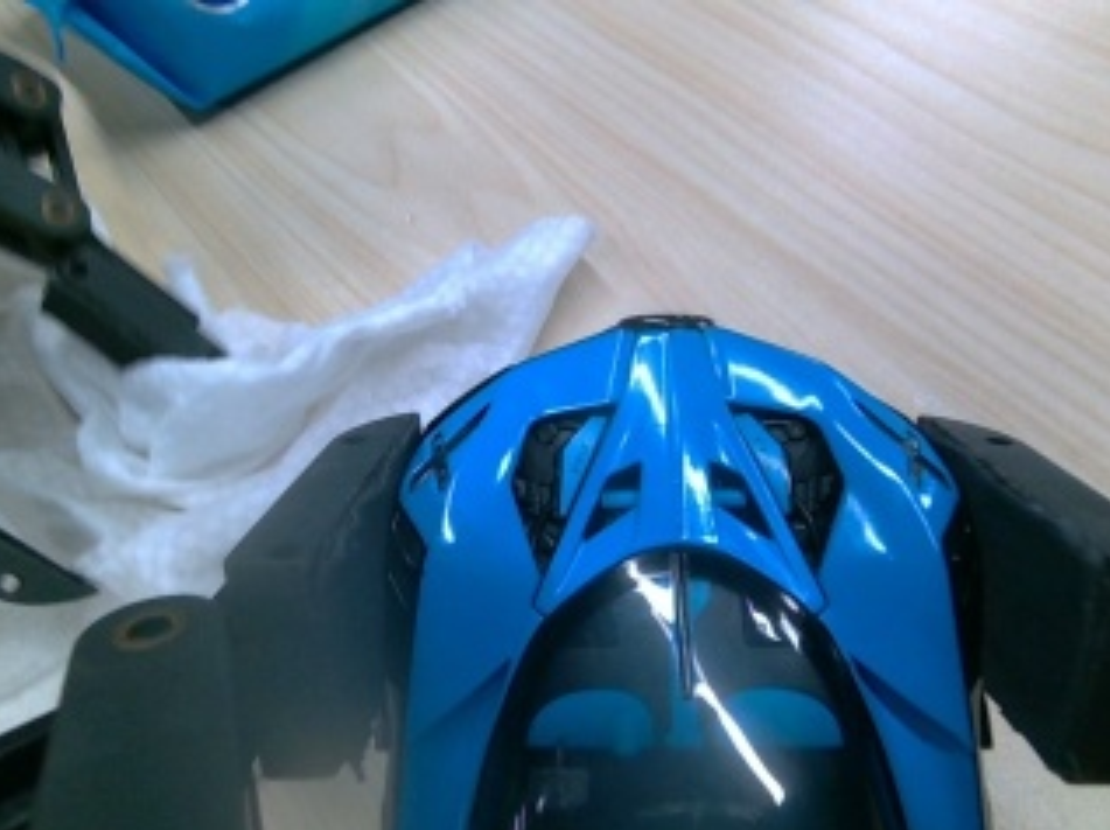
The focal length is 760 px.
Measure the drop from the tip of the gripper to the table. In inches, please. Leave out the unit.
1.4
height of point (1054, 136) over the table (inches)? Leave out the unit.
0.0
